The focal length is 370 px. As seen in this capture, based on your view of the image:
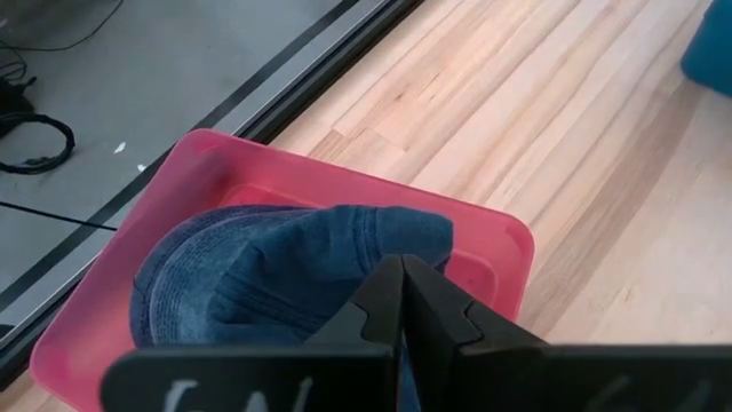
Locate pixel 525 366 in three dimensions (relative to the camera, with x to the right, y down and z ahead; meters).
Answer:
(0.017, 0.017, 0.039)

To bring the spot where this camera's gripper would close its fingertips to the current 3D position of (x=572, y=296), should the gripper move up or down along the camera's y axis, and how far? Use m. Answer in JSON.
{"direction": "down", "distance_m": 0.040}

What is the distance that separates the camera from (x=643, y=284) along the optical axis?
244 mm

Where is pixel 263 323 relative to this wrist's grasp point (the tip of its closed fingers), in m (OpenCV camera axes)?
(-0.066, 0.041, 0.085)

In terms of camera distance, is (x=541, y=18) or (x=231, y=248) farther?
(x=541, y=18)

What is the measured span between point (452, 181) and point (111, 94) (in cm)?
195.4

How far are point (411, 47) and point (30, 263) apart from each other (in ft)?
5.527

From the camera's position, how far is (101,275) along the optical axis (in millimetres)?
248

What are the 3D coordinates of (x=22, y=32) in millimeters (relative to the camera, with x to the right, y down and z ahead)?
(-1787, -912, 1895)

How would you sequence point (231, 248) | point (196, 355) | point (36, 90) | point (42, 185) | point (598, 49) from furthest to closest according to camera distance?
point (36, 90) → point (42, 185) → point (598, 49) → point (231, 248) → point (196, 355)

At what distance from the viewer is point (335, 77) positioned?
0.369 meters

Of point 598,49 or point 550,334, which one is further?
point 598,49

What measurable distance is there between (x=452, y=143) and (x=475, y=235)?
102 millimetres

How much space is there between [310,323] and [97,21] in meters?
2.384

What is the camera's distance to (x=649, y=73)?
313mm

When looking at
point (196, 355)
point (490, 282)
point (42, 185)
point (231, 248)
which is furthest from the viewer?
point (42, 185)

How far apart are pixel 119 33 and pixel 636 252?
7.862 ft

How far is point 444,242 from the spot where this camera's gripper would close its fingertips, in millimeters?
79

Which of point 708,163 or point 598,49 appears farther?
point 598,49

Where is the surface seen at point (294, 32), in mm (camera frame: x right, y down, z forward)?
(-348, -826, 1720)

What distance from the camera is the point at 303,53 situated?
1.653m

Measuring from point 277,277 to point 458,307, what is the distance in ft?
0.476

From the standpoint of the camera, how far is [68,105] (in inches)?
67.30

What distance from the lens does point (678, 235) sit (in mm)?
253

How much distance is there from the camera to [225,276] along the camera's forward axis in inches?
7.64

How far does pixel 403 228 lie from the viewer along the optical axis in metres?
0.185

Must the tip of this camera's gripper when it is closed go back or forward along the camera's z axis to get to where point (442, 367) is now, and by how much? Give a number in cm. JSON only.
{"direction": "back", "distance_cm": 4.2}
